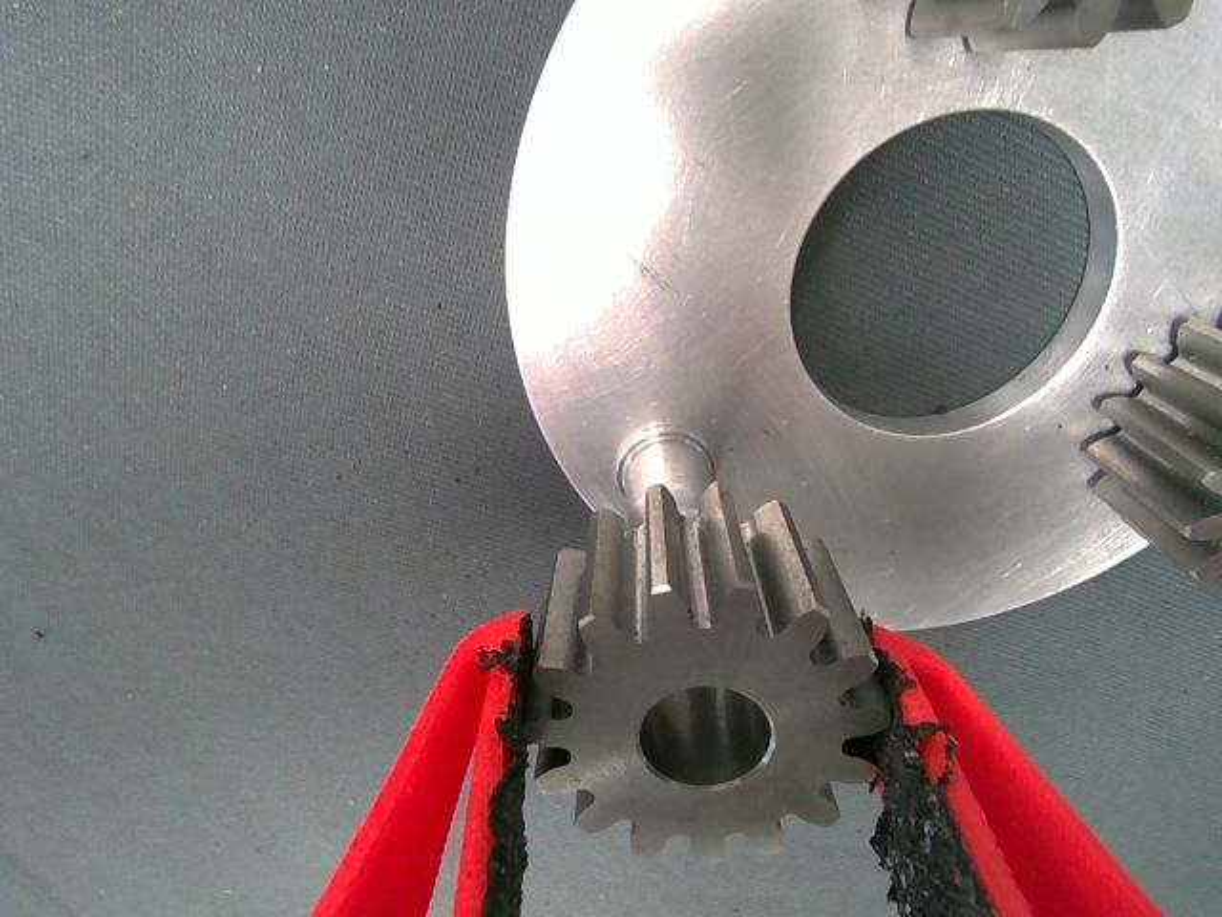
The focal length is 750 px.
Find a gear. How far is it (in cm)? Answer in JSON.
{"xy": [707, 652], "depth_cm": 7.8}
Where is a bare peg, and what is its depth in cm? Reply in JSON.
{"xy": [665, 459], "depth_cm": 12.4}
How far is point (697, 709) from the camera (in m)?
0.092
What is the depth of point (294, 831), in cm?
18.5
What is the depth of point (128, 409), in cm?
12.9
